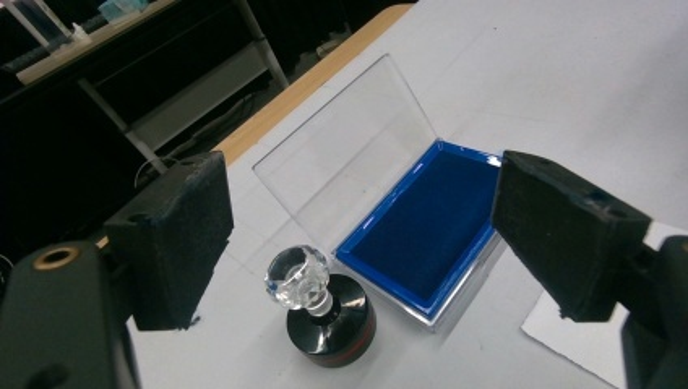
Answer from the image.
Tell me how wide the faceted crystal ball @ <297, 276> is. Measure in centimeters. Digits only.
3.2
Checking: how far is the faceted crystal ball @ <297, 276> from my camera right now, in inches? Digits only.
7.0
